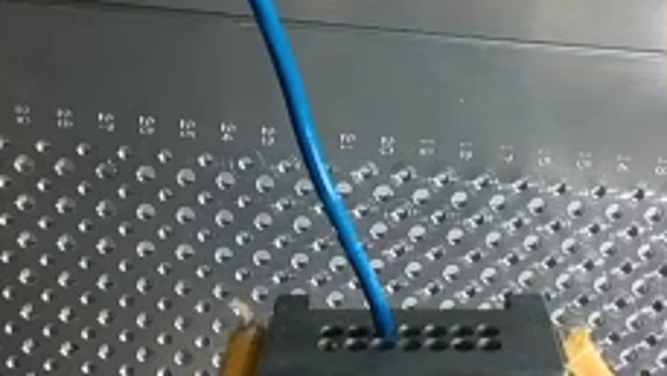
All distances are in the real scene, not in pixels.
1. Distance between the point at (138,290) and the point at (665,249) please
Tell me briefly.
Somewhere around 10.9 in.
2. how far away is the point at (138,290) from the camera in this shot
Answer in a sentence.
The camera is 18.5 in from the point at (138,290).
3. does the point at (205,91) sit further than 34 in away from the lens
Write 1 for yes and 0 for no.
0
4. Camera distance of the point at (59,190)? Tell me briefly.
Close to 18.0 in.
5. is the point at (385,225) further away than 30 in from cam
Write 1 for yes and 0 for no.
0
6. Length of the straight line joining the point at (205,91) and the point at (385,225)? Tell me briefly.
Roughly 4.4 in.
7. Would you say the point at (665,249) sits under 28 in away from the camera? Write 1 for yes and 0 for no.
1
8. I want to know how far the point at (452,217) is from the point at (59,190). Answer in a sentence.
That's roughly 7.9 in.
